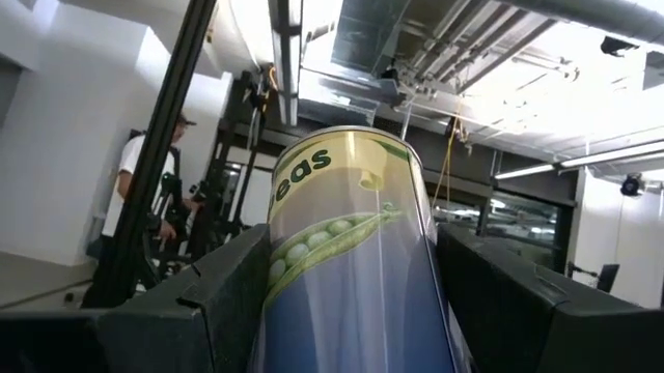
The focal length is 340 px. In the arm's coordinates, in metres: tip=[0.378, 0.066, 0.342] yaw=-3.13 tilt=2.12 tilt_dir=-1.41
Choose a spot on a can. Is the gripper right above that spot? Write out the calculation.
Can: at (354, 320)
Going straight down, the gripper lands at: (364, 243)
Offset right in the image ≈ 0.000 m
Offset up in the image ≈ -0.024 m
Image right, in the arm's axes = (cos(yaw), sin(yaw)) = (cos(-3.13), sin(-3.13)) = (-1.000, -0.012)
Image up, in the arm's axes = (-sin(yaw), cos(yaw)) = (0.012, -1.000)
Move = offset right × image right + offset up × image up = 0.000 × (-1.000, -0.012) + (-0.024) × (0.012, -1.000) = (0.000, 0.024) m
Goal = tip + move = (0.378, 0.066) + (0.000, 0.024) = (0.378, 0.090) m
Length of the move = √(0.000² + 0.024²) = 0.024 m
Lined up (within 0.02 m)? 0.024 ≥ 0.02, so no
